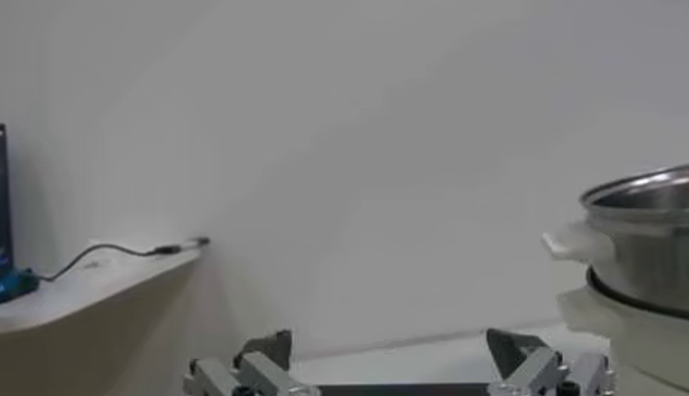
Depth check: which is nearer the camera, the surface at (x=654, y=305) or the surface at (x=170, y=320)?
The surface at (x=654, y=305) is closest.
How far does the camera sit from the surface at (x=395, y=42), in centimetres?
That's 71.6 cm.
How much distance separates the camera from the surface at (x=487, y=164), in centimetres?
It's 70.9 cm away.
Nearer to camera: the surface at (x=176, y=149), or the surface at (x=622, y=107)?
the surface at (x=622, y=107)
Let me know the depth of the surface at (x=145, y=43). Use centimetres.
About 77.8 cm from the camera.
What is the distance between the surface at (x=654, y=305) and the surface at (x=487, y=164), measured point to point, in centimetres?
It's about 40.4 cm.
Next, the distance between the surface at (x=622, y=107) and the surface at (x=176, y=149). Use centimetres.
The distance is about 66.5 cm.
